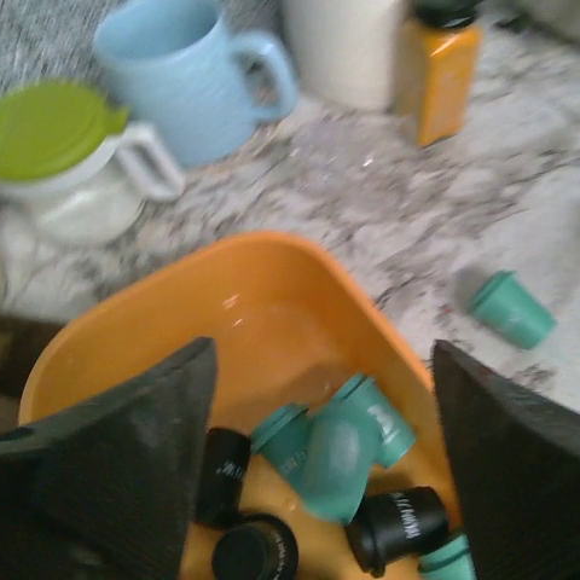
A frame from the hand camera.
From the camera's view, is my hand to the right of the blue mug?
A: No B: Yes
Answer: B
Horizontally, is the gripper to the left or right of the orange bottle in the frame?
A: right B: left
Answer: B
